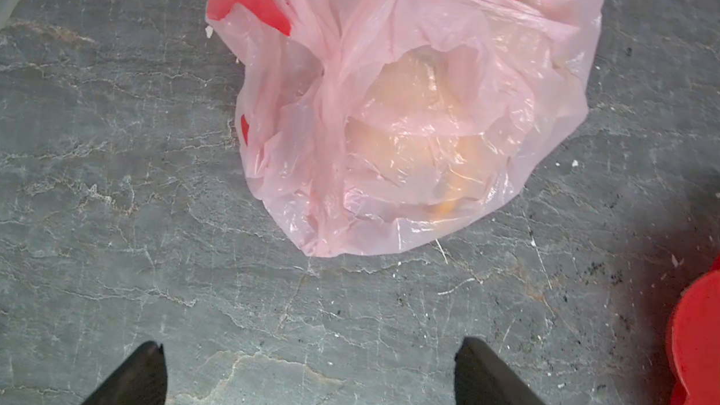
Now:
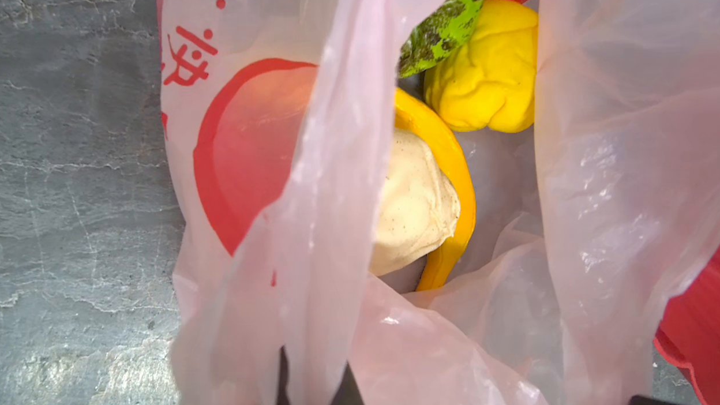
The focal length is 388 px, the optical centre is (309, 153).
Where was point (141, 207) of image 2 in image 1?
[268, 268]
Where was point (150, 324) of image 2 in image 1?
[260, 348]
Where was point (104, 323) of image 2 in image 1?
[234, 338]
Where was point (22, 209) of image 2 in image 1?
[206, 254]
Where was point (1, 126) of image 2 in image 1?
[206, 205]
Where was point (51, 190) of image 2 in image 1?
[222, 247]
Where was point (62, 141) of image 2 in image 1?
[234, 219]
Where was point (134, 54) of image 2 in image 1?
hidden
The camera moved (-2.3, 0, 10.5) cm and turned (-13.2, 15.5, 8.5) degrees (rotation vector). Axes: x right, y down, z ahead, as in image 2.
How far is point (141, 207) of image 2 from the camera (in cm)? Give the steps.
Match in image 1: (268, 268)
Lens distortion: small
Without the rotation = (268, 268) rotated by (13.2, -15.5, -8.5) degrees = (172, 192)
Shift in x = 172 - 141 = 31 px
Pixels from centre = 172 - 309 = -137 px
Depth = (focal length · move right - pixels from centre · move ahead) / shift = (388 · (-2.3) - (-137) · 10.5) / 31 = (-892.4 - (-1438.5)) / 31 = 546.1 / 31 = 17.6 cm
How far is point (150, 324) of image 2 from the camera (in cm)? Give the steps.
Match in image 1: (260, 348)
Lens distortion: small, but non-square pixels can throw off triangulation
Depth ≈ 18.7 cm
